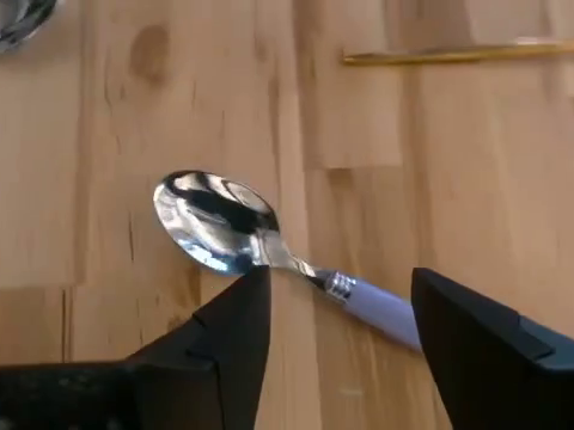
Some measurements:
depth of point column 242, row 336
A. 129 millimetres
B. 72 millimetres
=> B
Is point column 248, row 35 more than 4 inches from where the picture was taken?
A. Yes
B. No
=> A
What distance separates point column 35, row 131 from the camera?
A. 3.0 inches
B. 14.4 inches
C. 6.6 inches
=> C
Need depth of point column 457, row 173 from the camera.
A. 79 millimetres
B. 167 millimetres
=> B
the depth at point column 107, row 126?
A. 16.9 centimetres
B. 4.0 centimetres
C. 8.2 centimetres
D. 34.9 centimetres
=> A
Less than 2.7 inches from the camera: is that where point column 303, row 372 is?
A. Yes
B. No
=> B
